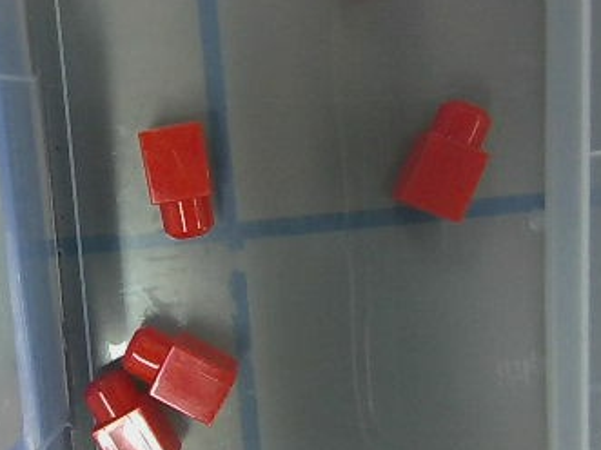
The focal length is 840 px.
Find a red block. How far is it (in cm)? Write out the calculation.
Location: (445, 167)
Opposite edges: (426, 210), (470, 103)
Apparent size = √((470 - 426)² + (210 - 103)²) = 116 px
True size ≈ 5.7 cm
Distance from the camera = focal length × true size / apparent size = 840 × 5.7 / 116 = 41.3 cm
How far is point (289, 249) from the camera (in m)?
0.447
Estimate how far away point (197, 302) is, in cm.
45.4
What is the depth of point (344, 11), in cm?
42.9
